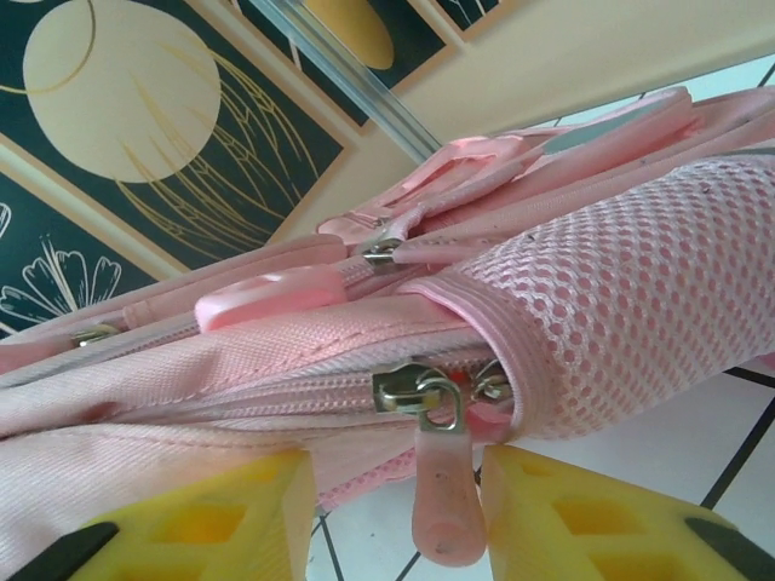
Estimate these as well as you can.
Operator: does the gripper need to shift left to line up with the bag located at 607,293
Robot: no
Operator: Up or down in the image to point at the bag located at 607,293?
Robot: up
